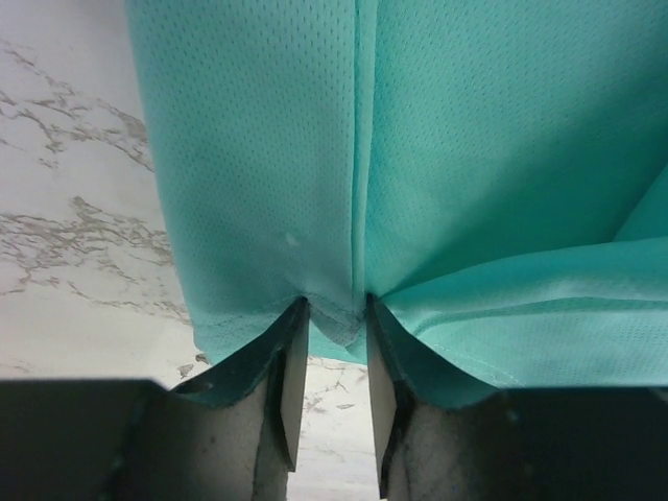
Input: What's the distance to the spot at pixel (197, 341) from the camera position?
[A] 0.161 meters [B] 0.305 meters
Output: A
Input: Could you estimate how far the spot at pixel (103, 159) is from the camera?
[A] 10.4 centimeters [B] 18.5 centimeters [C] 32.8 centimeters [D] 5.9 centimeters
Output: A
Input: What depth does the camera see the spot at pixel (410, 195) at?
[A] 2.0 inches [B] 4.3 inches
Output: B
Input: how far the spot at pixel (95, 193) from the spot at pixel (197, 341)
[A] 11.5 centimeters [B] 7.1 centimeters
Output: B
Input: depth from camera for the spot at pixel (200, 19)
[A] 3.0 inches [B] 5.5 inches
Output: A
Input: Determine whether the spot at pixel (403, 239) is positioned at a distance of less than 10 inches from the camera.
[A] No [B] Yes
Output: B
